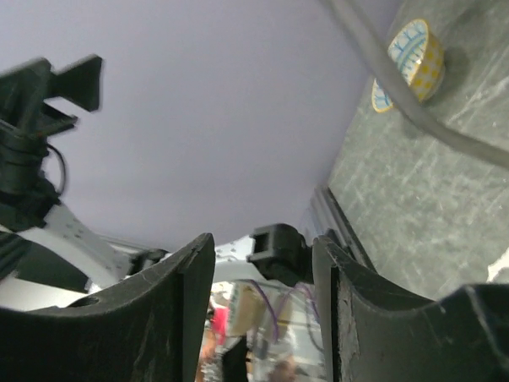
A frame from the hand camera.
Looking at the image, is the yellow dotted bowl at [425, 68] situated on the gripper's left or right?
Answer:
It's right for the yellow dotted bowl at [425, 68].
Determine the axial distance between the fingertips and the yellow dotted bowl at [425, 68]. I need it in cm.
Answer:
Something like 28.9 cm.
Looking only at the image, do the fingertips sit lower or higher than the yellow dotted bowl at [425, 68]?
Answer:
In the image, the fingertips appear lower than the yellow dotted bowl at [425, 68].
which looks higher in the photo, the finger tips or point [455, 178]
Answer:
Point [455, 178] is higher in the photo.
